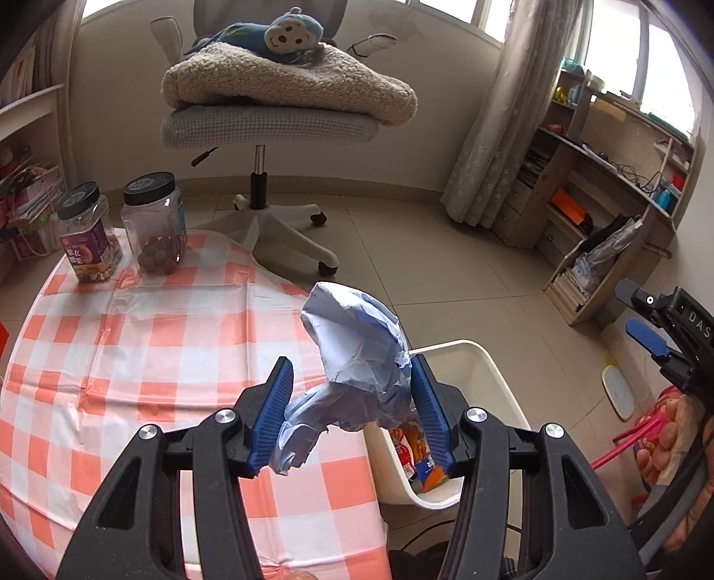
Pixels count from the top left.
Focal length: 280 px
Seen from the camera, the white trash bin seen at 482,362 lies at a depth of 40.9 cm.
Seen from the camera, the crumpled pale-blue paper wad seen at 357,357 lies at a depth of 10.5 cm.
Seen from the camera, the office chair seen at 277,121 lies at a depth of 40.2 cm.
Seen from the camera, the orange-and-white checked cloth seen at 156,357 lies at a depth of 29.4 cm.
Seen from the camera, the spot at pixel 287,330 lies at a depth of 37.4 cm.
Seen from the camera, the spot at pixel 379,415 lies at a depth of 9.8 cm.
